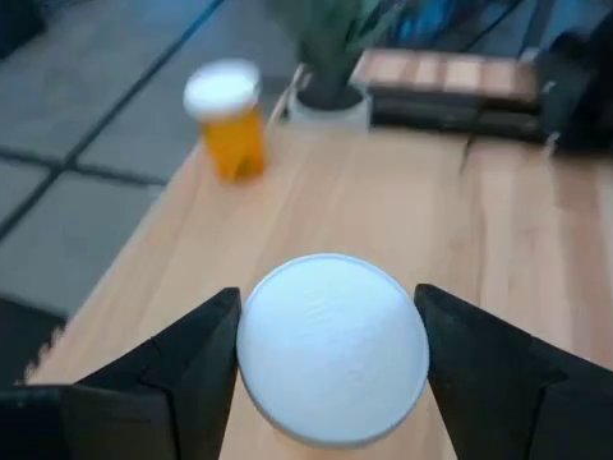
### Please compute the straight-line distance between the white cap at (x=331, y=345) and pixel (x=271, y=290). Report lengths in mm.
The distance is about 20 millimeters.

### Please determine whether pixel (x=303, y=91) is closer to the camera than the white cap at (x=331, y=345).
No

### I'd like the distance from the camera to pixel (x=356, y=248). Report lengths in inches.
The camera is 9.7 inches from pixel (x=356, y=248).

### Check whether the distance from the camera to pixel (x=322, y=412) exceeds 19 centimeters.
No

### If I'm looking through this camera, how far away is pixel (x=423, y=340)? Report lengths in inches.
Somewhere near 3.8 inches.

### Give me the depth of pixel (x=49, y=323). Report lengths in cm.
I'd say 133.2 centimeters.

